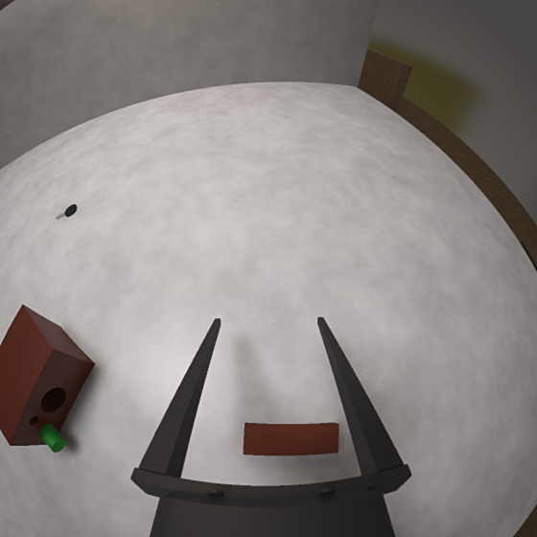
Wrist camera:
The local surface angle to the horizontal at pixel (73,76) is 90°.
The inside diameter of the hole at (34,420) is 1.2cm.
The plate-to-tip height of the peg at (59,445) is 2.1cm.
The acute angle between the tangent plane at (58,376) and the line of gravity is 0°.
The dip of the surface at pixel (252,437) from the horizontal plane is 0°.
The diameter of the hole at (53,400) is 3.1cm.
